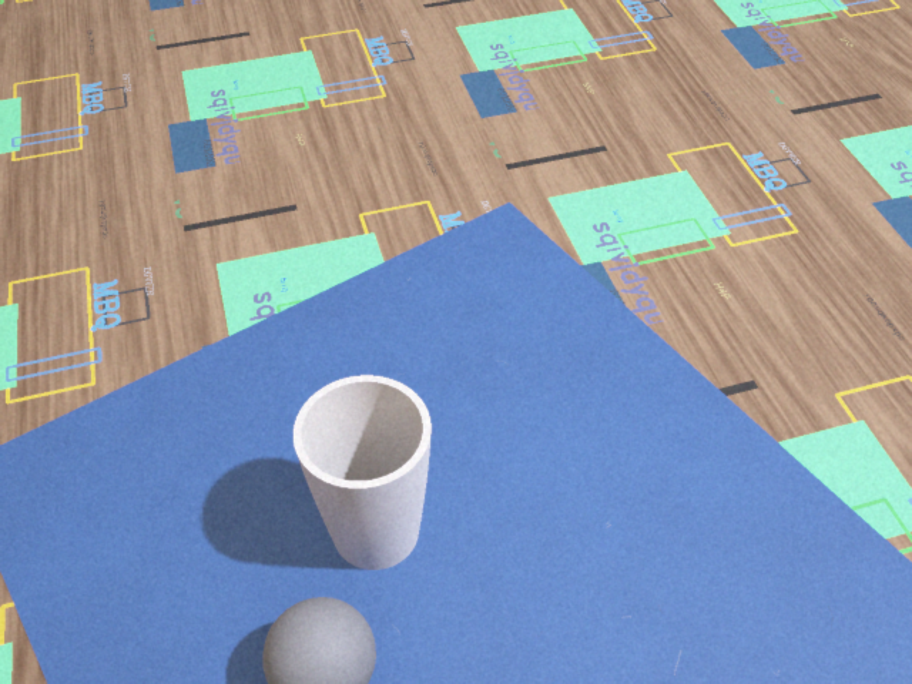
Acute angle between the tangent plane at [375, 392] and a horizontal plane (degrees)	87
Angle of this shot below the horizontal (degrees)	49
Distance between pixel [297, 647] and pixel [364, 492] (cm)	6.1
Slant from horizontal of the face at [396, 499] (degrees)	86
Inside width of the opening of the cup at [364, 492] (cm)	4.6
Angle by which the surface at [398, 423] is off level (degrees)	85
